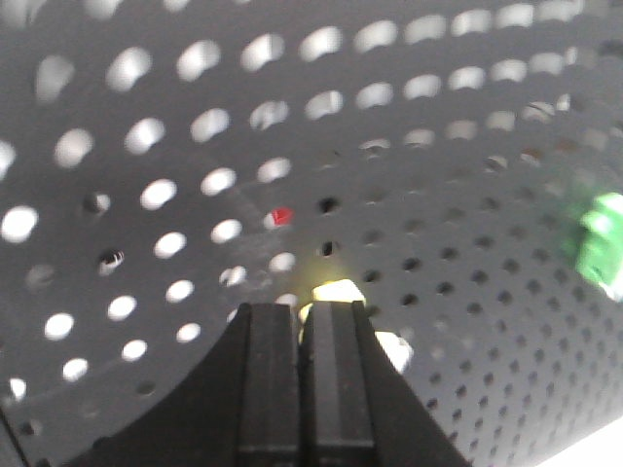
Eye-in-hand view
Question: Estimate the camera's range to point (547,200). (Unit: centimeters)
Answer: 19.1

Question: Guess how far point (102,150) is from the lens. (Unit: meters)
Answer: 0.121

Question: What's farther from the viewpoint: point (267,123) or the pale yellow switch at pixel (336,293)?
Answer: pale yellow switch at pixel (336,293)

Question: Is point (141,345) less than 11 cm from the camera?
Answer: No.

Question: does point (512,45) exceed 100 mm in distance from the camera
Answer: Yes.

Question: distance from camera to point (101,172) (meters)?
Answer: 0.123

